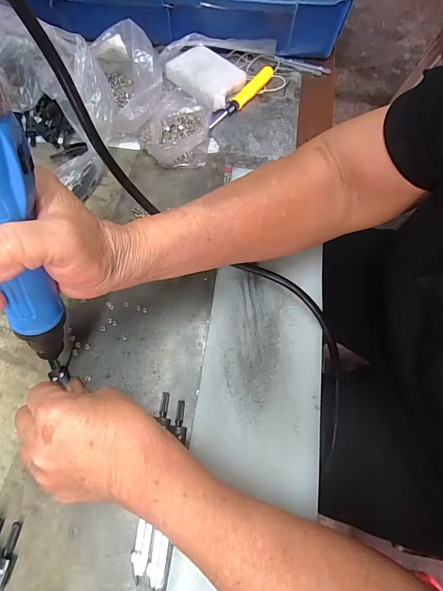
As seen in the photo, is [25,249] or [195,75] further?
[195,75]

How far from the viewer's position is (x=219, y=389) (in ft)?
0.964

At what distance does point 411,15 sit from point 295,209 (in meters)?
1.601

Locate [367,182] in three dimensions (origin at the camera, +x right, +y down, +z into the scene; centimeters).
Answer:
(10.2, -8.1, 25.5)

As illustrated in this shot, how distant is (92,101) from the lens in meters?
0.346

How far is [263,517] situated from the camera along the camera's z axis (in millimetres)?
223

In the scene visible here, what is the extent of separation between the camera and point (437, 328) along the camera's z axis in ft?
0.888

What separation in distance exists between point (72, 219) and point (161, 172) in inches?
8.63

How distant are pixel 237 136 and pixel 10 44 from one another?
264 mm

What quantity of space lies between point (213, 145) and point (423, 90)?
0.218 meters

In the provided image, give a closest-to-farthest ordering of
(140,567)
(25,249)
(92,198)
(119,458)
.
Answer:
(25,249) → (119,458) → (140,567) → (92,198)

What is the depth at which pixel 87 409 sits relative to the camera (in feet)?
0.759

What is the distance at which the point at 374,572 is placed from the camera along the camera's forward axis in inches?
8.45

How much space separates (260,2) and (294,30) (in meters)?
0.051

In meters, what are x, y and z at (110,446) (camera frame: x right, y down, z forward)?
(-0.068, 0.090, 0.226)

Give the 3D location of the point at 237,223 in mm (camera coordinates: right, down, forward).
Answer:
(10, -51, 246)

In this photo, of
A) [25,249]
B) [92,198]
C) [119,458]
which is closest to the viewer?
[25,249]

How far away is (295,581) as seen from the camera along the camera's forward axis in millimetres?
205

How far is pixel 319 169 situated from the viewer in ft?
0.834

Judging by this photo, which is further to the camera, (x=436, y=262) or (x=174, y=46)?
(x=174, y=46)

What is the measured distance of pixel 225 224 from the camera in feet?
0.798

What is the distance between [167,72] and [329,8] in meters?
0.186

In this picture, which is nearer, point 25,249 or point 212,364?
point 25,249
